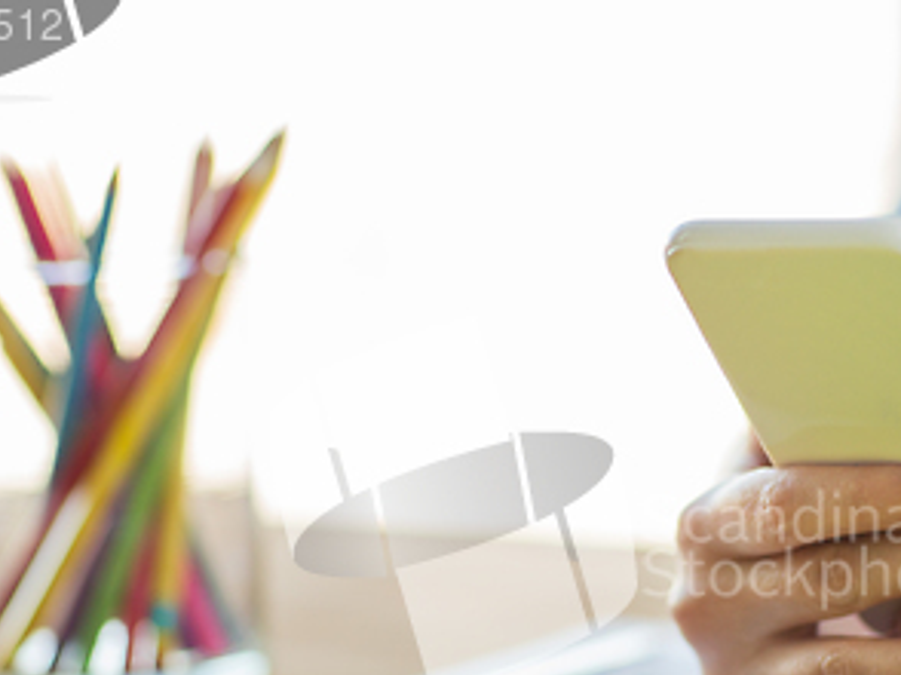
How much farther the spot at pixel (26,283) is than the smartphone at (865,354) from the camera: 14.6 cm.
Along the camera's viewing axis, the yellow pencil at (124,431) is 59.9 cm out.
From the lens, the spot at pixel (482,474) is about 66.8 cm away.
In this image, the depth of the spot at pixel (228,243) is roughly 61.8 cm.
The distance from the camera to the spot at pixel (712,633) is 53.9 cm.
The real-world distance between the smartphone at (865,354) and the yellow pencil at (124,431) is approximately 24.5 cm.
